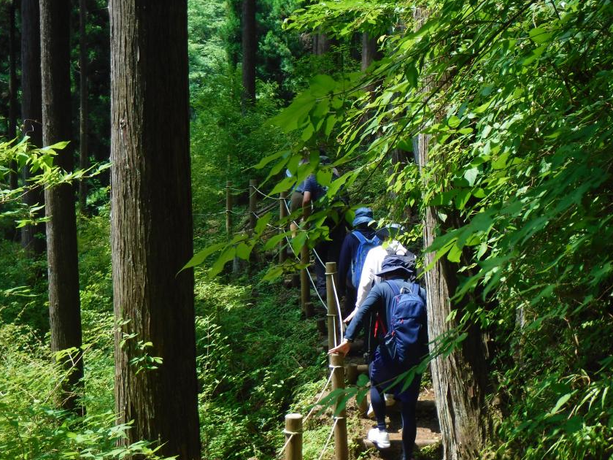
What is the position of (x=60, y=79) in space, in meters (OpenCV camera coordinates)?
(-3.18, -1.95, 7.51)

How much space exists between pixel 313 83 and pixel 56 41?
707cm

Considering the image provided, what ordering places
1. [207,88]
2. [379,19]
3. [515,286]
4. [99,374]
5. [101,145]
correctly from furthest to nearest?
1. [101,145]
2. [207,88]
3. [99,374]
4. [379,19]
5. [515,286]

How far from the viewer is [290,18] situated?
6.45 m

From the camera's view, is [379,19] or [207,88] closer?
[379,19]

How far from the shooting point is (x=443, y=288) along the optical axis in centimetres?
479

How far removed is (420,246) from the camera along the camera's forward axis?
8575mm

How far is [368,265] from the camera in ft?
19.7

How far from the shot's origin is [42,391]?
444cm

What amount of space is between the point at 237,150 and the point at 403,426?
9221 mm

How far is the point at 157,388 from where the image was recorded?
3.68 metres

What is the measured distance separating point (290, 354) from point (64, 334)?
3.09 meters

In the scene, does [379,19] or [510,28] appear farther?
[379,19]

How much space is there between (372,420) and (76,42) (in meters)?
20.5

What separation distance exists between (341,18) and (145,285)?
4508 mm

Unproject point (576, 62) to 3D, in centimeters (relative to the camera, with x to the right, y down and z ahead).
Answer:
(108, -67, 231)

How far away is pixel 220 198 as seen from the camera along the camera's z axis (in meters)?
13.7

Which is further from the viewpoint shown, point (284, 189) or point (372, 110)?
point (372, 110)

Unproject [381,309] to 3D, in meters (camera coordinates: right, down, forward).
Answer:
(0.69, 0.73, 5.33)

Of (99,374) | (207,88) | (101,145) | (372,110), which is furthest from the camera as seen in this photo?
(101,145)

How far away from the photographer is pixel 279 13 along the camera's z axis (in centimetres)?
2387

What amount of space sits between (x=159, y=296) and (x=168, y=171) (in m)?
0.79

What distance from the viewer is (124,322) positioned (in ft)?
12.0
